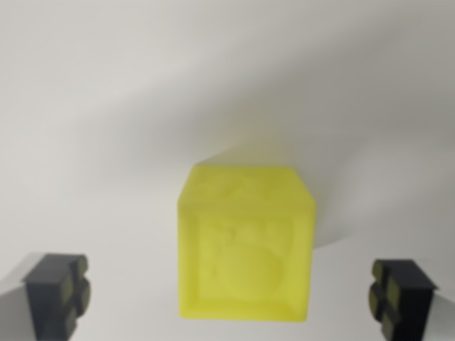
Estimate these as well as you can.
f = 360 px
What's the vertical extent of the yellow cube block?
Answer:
approx. 5.6 centimetres
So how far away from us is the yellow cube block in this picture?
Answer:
approx. 14.2 centimetres
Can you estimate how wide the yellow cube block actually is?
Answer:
approx. 5.3 centimetres
